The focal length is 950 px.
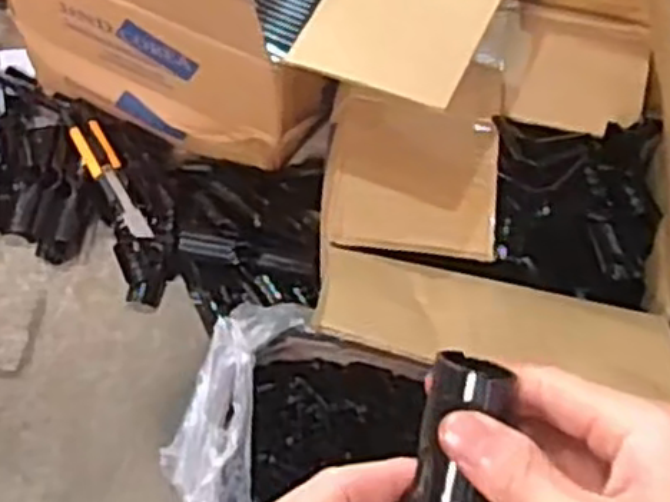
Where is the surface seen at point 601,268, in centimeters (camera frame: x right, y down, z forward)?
(21.9, 0.9, 83.7)

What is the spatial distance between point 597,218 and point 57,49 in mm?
540

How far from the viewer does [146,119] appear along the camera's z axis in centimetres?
93.7

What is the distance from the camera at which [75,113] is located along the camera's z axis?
0.972 m

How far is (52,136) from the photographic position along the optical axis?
0.986 metres

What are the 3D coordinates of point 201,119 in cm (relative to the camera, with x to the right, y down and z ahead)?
(-13.1, -12.8, 89.7)

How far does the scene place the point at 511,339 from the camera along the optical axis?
73.1cm

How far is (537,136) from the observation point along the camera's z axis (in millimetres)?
891

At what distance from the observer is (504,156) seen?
86.6 cm

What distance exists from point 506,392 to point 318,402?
48.2 cm

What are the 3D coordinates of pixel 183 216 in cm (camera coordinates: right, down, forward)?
(-15.6, -3.7, 96.1)

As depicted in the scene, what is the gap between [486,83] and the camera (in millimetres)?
890

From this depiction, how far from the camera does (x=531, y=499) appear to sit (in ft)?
1.106

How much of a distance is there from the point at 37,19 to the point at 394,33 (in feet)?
1.186

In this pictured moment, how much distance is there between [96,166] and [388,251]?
1.083ft

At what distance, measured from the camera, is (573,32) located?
940 millimetres
